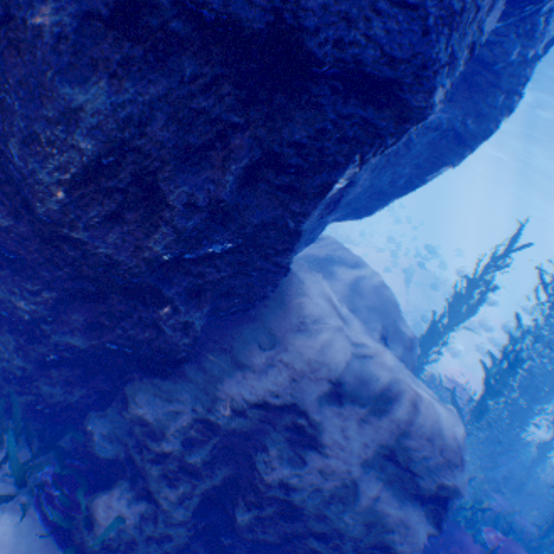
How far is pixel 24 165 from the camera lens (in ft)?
12.0

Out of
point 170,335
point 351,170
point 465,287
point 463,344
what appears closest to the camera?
point 351,170

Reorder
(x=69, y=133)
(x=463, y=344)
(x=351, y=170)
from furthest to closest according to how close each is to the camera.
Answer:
(x=463, y=344)
(x=351, y=170)
(x=69, y=133)

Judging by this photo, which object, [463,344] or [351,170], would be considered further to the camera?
[463,344]

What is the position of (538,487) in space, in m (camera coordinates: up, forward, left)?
(-4.88, 13.76, -6.05)

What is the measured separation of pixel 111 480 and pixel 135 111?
4013mm

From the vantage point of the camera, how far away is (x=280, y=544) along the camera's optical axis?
5518 mm

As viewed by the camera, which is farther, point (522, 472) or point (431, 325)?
point (522, 472)

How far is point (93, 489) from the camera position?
18.5ft

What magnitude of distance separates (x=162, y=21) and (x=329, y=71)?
1.17 meters

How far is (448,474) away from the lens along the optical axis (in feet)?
19.8

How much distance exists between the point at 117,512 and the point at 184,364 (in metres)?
1.49

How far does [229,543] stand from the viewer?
19.4 feet

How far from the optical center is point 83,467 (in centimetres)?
569

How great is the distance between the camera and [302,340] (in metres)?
5.39

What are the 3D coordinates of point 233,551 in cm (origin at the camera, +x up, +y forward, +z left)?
(-285, 588, 49)

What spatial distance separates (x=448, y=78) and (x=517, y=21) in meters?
3.34

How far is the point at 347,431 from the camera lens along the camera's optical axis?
17.7ft

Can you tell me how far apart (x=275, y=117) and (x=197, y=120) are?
0.57 m

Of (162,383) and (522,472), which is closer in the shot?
(162,383)

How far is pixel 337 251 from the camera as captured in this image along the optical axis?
31.7ft

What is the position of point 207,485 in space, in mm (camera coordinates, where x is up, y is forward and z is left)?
(-1997, 5353, 695)

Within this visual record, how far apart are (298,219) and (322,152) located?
0.63 meters
